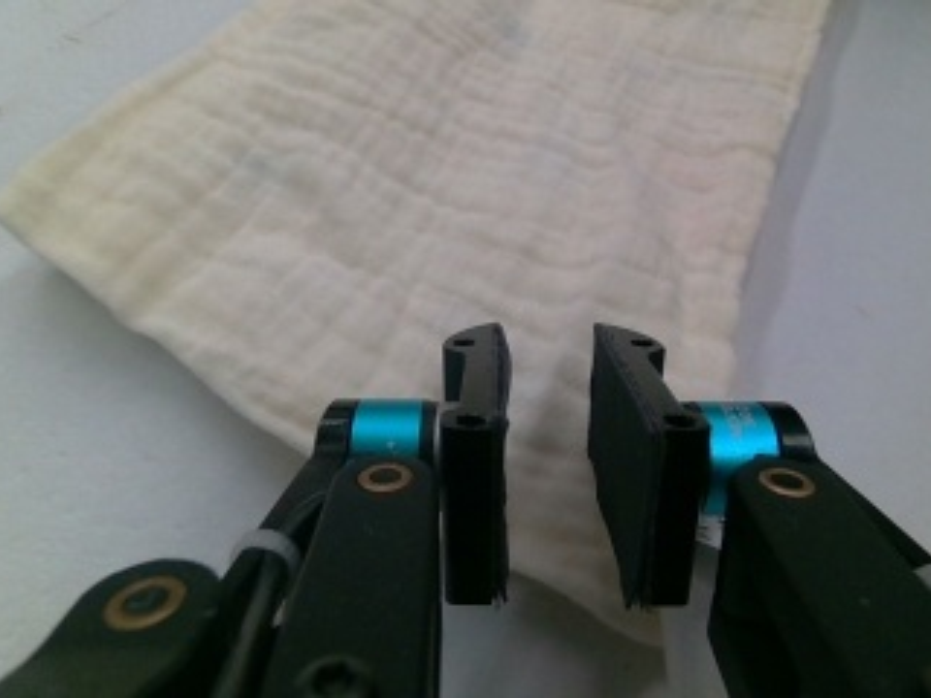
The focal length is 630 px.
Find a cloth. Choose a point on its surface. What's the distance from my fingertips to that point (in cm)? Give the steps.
Where the fingertips would meet: pixel (540, 390), depth ≈ 11.4 cm
Cloth: pixel (405, 170), depth ≈ 14.4 cm
Ahead = object depth - fingertip depth = 14.4 - 11.4 = 3.0 cm
Right of the fingertips ≈ -2.8 cm
Down from the fingertips ≈ -4.8 cm
Total distance = √(ahead² + right² + down²) = √(3.0² + (-2.8)² + (-4.8)²) = 6.3 cm
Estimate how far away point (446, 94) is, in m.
0.157
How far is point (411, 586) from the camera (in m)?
0.054
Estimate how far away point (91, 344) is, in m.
0.126
